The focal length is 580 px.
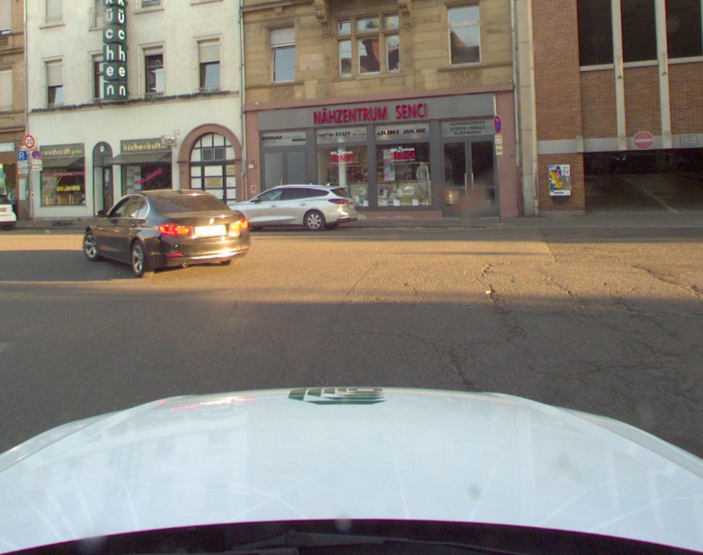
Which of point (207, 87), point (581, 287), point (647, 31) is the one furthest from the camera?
point (647, 31)

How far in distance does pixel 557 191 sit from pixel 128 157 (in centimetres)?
1750

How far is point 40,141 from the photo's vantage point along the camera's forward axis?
26.1m

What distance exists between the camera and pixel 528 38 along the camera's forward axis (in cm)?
1915

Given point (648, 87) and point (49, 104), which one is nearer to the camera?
point (648, 87)

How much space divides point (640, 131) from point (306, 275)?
14758 mm

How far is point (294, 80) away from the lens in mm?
22217

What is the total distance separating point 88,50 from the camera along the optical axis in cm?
2457

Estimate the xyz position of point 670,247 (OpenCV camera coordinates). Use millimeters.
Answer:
(5825, -584, 10932)

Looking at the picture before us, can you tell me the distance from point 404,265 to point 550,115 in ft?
41.4

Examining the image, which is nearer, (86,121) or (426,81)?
(426,81)

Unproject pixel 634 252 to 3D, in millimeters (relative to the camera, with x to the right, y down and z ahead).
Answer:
(4926, -470, 10410)

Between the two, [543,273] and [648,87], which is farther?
[648,87]

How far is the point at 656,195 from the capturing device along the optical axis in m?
22.6

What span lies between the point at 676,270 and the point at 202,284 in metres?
6.74

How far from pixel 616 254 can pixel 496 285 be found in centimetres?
375

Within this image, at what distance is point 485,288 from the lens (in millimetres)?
7613

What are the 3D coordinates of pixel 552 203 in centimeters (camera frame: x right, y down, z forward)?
(685, -256, 1994)

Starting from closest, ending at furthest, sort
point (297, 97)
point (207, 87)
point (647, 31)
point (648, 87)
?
point (648, 87)
point (297, 97)
point (207, 87)
point (647, 31)

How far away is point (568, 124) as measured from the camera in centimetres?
1935

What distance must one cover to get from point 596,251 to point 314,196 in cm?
935

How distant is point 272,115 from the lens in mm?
22335

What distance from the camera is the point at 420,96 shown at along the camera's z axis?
2040cm
